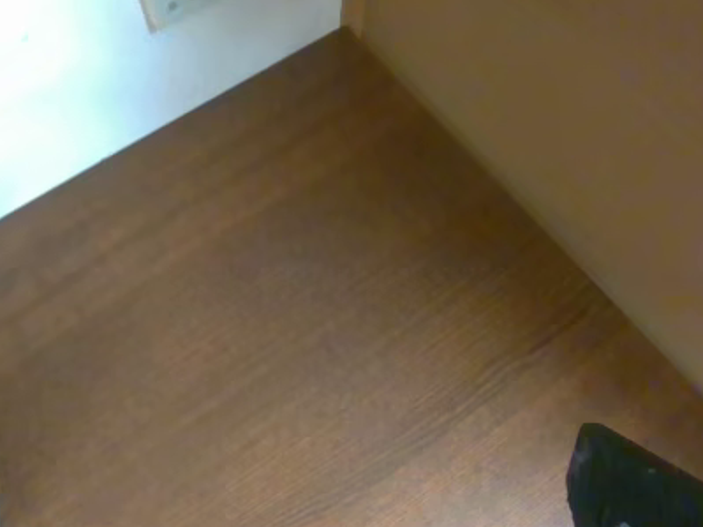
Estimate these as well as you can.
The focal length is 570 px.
Please tell me the depth of pixel <543, 446> as seen from the camera. Answer in inches.
Relative to the camera, pixel <543, 446> sits at a depth of 20.5 inches.
What's the depth of pixel <173, 136> in this frame (inches)?
Pixel <173, 136> appears at a camera distance of 23.9 inches.
Tell me the distance from the viewpoint to pixel <670, 252>. Answer in inches.
In camera coordinates, pixel <670, 252> has a depth of 19.4 inches.
How much is the distance from pixel <173, 136> to pixel <254, 136> (inches)?
Between pixel <173, 136> and pixel <254, 136>, the distance is 3.5 inches.
